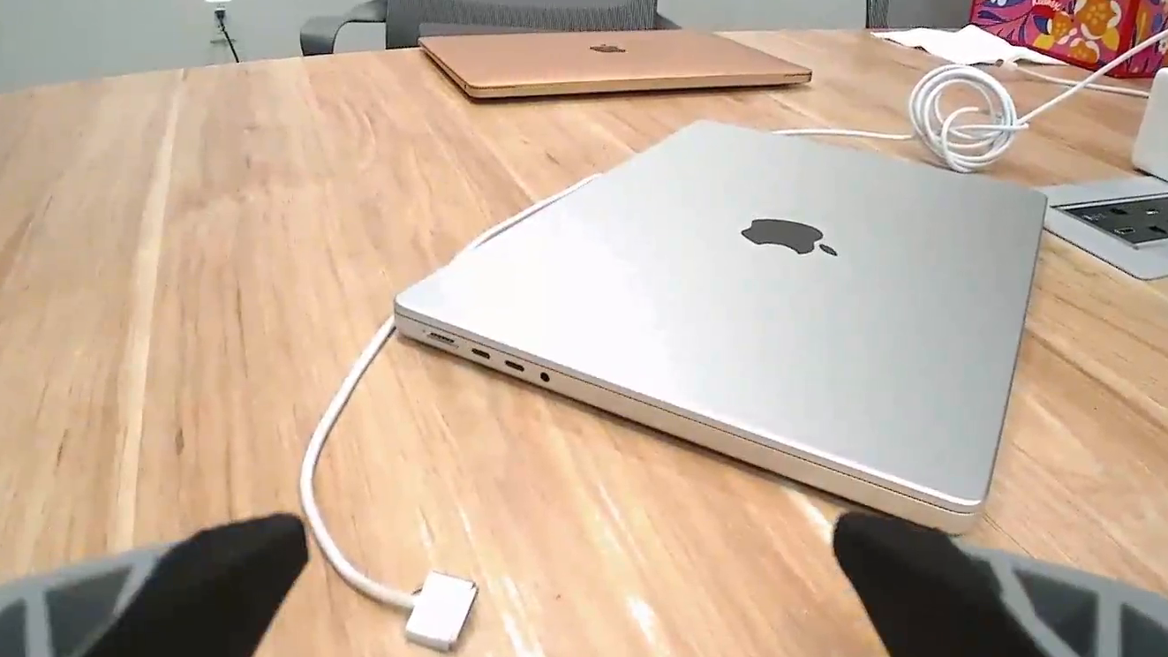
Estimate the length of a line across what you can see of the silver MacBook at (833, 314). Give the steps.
Real size ≈ 21.7 cm
Edge pixels: (519, 225), (1014, 366)
Size in pixels = √((1014 - 519)² + (366 - 225)²) = 515 px
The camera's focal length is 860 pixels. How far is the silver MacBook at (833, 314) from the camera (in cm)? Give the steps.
Distance from the camera = focal length × real size / size in pixels = 860 × 21.7 / 515 = 36.2 cm
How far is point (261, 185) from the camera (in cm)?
48.0
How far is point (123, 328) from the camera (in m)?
0.338
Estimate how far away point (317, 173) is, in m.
0.499
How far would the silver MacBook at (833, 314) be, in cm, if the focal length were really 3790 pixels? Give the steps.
Distance from the camera = focal length × real size / size in pixels = 3790 × 21.7 / 515 = 159.7 cm
